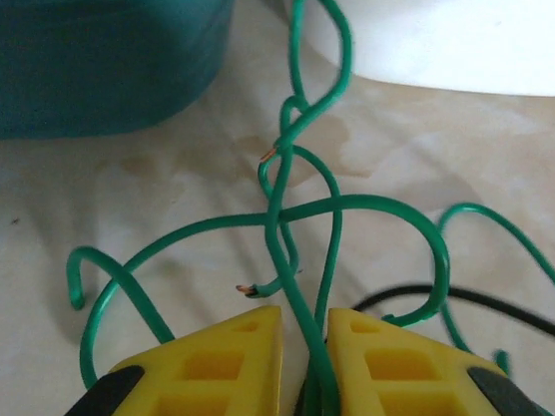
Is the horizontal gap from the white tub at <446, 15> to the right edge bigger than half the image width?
No
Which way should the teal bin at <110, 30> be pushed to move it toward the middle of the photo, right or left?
Right
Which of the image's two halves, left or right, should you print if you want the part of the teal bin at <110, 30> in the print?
Left
